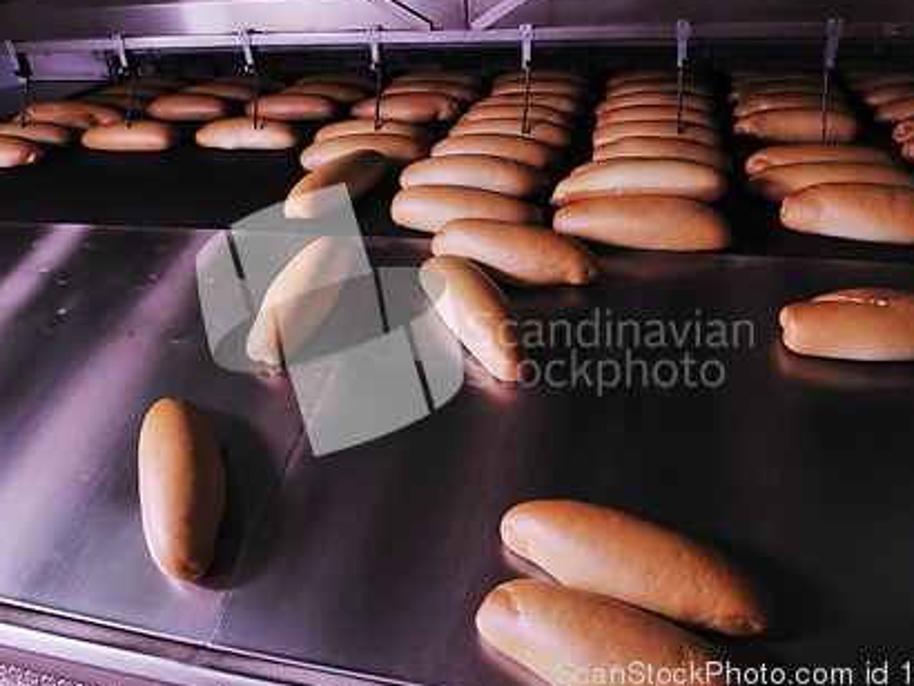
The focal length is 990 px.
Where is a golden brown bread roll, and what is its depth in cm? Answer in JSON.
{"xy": [638, 564], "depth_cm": 80.0}
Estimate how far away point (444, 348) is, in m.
1.119
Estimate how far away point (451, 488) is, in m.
0.941
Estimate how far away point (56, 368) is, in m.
1.140
